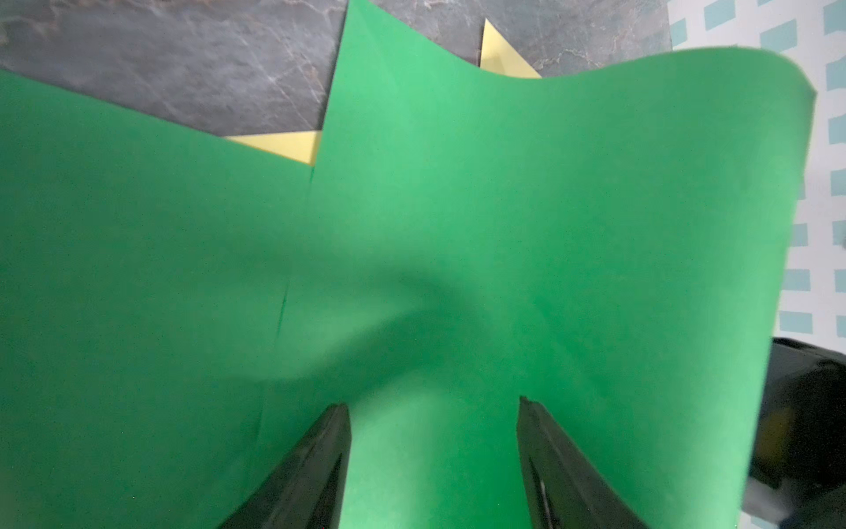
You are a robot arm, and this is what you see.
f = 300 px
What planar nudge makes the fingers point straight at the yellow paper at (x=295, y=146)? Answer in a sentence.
For the TCP to aim directly at the yellow paper at (x=295, y=146), the required in-plane correction is 4.1 centimetres left and 7.5 centimetres up.

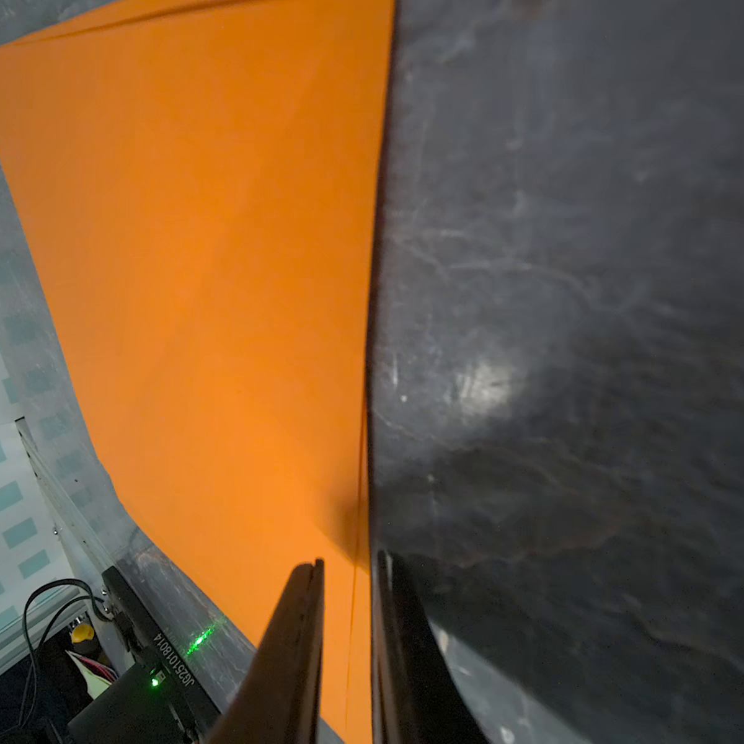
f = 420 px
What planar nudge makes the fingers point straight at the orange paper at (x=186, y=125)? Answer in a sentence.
For the TCP to aim directly at the orange paper at (x=186, y=125), the required in-plane correction is 3.4 centimetres left and 9.0 centimetres up.

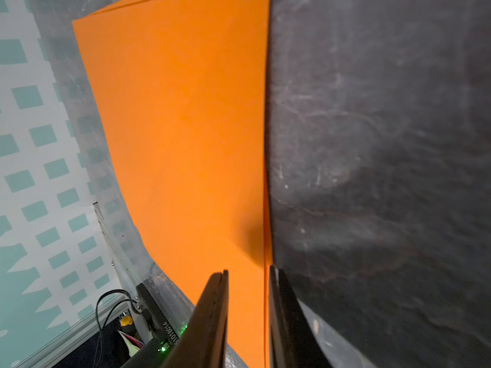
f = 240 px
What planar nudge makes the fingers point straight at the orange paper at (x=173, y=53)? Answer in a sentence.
For the TCP to aim directly at the orange paper at (x=173, y=53), the required in-plane correction is 3.0 centimetres left and 8.0 centimetres up.

